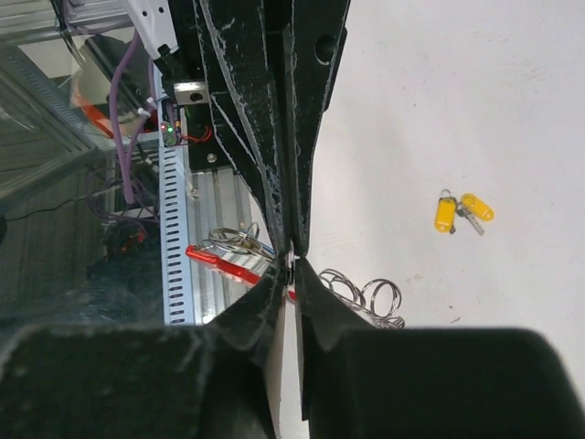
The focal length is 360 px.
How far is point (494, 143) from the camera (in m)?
0.518
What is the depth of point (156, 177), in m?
0.538
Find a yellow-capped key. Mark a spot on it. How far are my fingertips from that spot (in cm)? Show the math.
Where the fingertips would meet: at (290, 264), depth ≈ 14.9 cm
Yellow-capped key: at (473, 205), depth ≈ 48.4 cm
Forward = object depth - fingertip depth = 48.4 - 14.9 = 33.5 cm
Right of the fingertips ≈ 24.8 cm
Down from the fingertips ≈ -4.0 cm
Straight-line distance = sqrt(forward^2 + right^2 + down^2) = sqrt(33.5^2 + 24.8^2 + (-4.0)^2) = 41.9 cm
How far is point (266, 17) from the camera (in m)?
0.130
